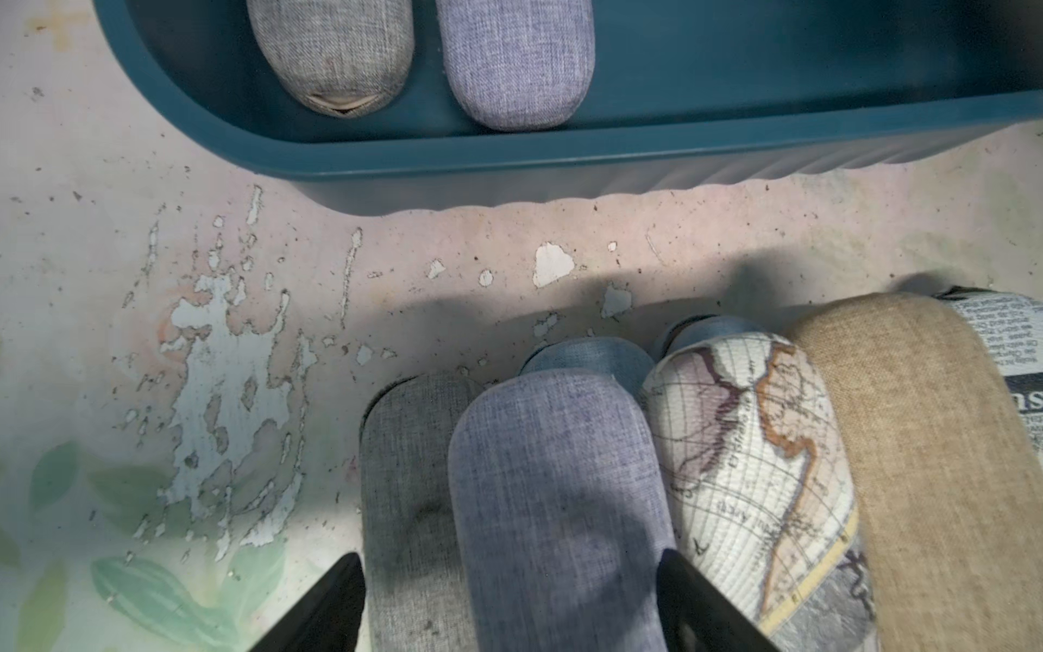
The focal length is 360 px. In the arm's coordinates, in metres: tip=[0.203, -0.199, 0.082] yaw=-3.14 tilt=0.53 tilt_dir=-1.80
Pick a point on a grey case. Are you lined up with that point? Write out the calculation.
Grey case: pixel (412, 480)
Spot straight below the gripper: (511, 553)
Gap right in the picture: about -0.030 m
Gap up in the picture: about 0.007 m
Picture right, in the arm's axes = (cos(yaw), sin(yaw)) = (cos(-3.14), sin(-3.14)) = (-1.000, -0.002)
Picture up, in the arm's axes = (-sin(yaw), cos(yaw)) = (0.002, -1.000)
Move = gap right * picture right + gap up * picture up = -0.030 * (-1.000, -0.002) + 0.007 * (0.002, -1.000) = (0.030, -0.007) m
Goal = tip + move = (0.203, -0.199) + (0.030, -0.007) = (0.233, -0.206) m
Length of the move = sqrt(0.030^2 + (-0.007)^2) = 0.031 m
Lined up (within 0.02 m)? 0.031 >= 0.02, so no
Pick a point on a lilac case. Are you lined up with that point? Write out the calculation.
Lilac case: pixel (558, 480)
Spot straight below the gripper: (511, 553)
Gap right in the picture: about 0.012 m
Gap up in the picture: about 0.018 m
Picture right, in the arm's axes = (cos(yaw), sin(yaw)) = (cos(-3.14), sin(-3.14)) = (-1.000, -0.002)
Picture up, in the arm's axes = (-sin(yaw), cos(yaw)) = (0.002, -1.000)
Move = gap right * picture right + gap up * picture up = 0.012 * (-1.000, -0.002) + 0.018 * (0.002, -1.000) = (-0.012, -0.018) m
Goal = tip + move = (0.203, -0.199) + (-0.012, -0.018) = (0.191, -0.217) m
Length of the move = sqrt((-0.012)^2 + (-0.018)^2) = 0.022 m
Lined up (within 0.02 m)? 0.022 >= 0.02, so no
